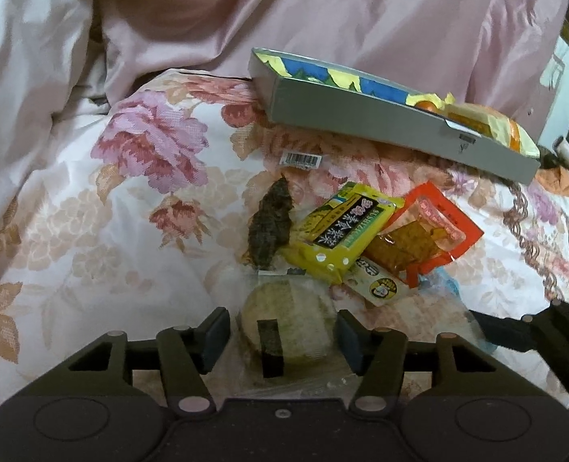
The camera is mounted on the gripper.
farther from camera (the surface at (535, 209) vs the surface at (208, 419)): the surface at (535, 209)
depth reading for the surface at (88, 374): 2.4 inches
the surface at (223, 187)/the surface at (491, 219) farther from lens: the surface at (491, 219)
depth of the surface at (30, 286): 5.3 inches
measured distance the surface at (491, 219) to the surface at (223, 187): 12.3 inches
